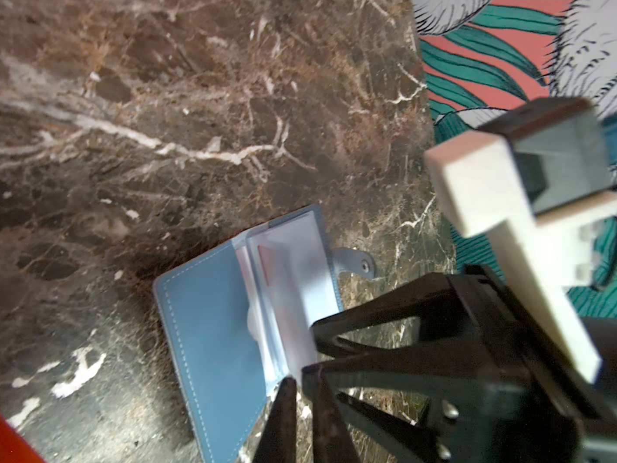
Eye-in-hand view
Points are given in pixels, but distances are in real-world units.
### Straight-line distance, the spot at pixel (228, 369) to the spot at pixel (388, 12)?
About 47.0 centimeters.

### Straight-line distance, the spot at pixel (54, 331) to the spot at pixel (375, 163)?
About 31.6 centimeters.

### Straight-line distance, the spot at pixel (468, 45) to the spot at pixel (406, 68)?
About 17.5 centimeters.

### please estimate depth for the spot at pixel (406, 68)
About 45.1 centimeters.

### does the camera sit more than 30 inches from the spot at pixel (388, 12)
No.

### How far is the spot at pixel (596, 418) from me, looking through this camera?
About 9.2 centimeters.

